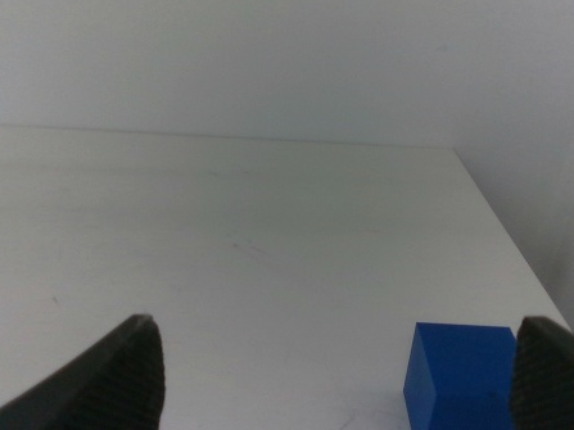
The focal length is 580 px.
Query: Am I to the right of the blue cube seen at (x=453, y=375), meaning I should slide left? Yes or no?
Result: no
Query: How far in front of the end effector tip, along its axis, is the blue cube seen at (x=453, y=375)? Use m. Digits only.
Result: 0.123
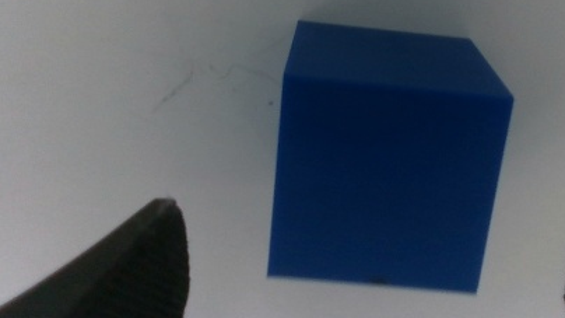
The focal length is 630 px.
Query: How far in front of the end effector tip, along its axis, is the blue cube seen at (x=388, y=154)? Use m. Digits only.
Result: 0.023
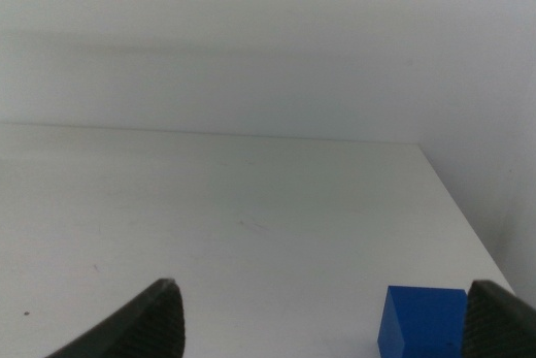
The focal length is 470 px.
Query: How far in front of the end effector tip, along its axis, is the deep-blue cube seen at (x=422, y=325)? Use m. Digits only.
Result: 0.123
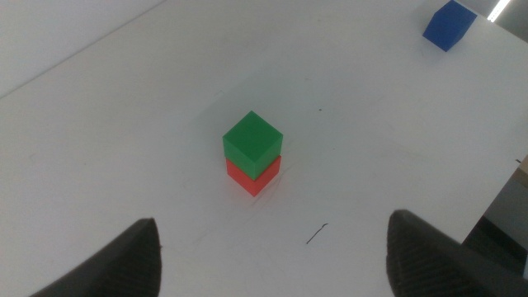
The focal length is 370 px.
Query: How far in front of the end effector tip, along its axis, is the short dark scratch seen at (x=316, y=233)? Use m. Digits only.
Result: 0.308
